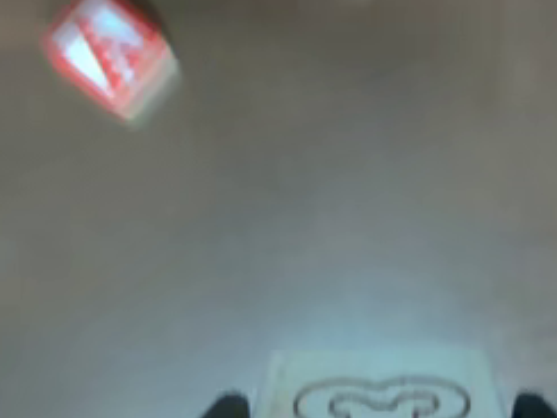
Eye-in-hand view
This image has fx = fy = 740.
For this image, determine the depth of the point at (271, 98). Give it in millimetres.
~284 mm
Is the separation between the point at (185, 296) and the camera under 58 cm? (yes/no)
yes
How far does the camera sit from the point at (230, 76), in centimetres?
~28.4 cm
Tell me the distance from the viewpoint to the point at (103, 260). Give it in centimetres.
~28.6 cm
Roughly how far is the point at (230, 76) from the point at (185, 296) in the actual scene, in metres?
~0.085 m
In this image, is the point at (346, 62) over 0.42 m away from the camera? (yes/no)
no
